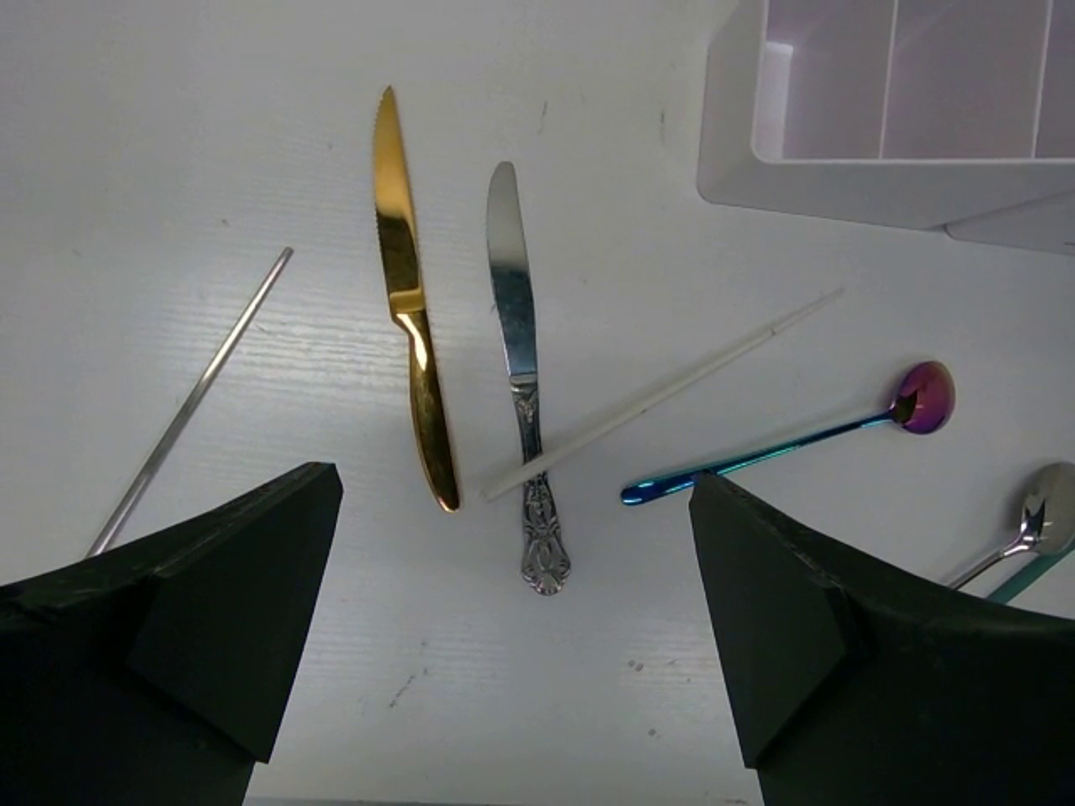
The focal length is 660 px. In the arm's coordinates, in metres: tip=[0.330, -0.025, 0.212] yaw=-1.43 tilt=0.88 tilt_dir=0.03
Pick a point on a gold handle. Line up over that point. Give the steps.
Gold handle: pixel (427, 407)
Going straight down, the gripper lands at: (474, 436)
Error right in the picture ≈ -0.024 m
Error up in the picture ≈ 0.016 m
Picture right, in the arm's axes = (cos(yaw), sin(yaw)) = (cos(-1.43), sin(-1.43)) = (0.140, -0.990)
Picture up, in the arm's axes = (-sin(yaw), cos(yaw)) = (0.990, 0.140)
Move = error right · picture right + error up · picture up = -0.024 · (0.140, -0.990) + 0.016 · (0.990, 0.140) = (0.012, 0.026) m
New position = tip + move = (0.330, -0.025) + (0.012, 0.026) = (0.342, 0.001) m
Distance to move = √(0.012² + 0.026²) = 0.029 m
Already lined up (within 0.02 m)? 0.029 ≥ 0.02, so no
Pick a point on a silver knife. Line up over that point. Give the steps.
Silver knife: pixel (546, 563)
Going straight down, the gripper lands at: (474, 436)
Error right in the picture ≈ 0.040 m
Error up in the picture ≈ -0.068 m
Picture right, in the arm's axes = (cos(yaw), sin(yaw)) = (cos(-1.43), sin(-1.43)) = (0.140, -0.990)
Picture up, in the arm's axes = (-sin(yaw), cos(yaw)) = (0.990, 0.140)
Move = error right · picture right + error up · picture up = 0.040 · (0.140, -0.990) + (-0.068) · (0.990, 0.140) = (-0.062, -0.049) m
New position = tip + move = (0.330, -0.025) + (-0.062, -0.049) = (0.268, -0.074) m
Distance to move = √((-0.062)² + (-0.049)²) = 0.079 m
Already lined up (within 0.02 m)? 0.079 ≥ 0.02, so no
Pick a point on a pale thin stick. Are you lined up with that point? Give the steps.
Pale thin stick: pixel (635, 407)
Going straight down, the gripper lands at: (474, 436)
Error right in the picture ≈ 0.087 m
Error up in the picture ≈ 0.016 m
Picture right, in the arm's axes = (cos(yaw), sin(yaw)) = (cos(-1.43), sin(-1.43)) = (0.140, -0.990)
Picture up, in the arm's axes = (-sin(yaw), cos(yaw)) = (0.990, 0.140)
Move = error right · picture right + error up · picture up = 0.087 · (0.140, -0.990) + 0.016 · (0.990, 0.140) = (0.028, -0.084) m
New position = tip + move = (0.330, -0.025) + (0.028, -0.084) = (0.358, -0.109) m
Distance to move = √(0.028² + (-0.084)²) = 0.089 m
Lined up (within 0.02 m)? 0.089 ≥ 0.02, so no
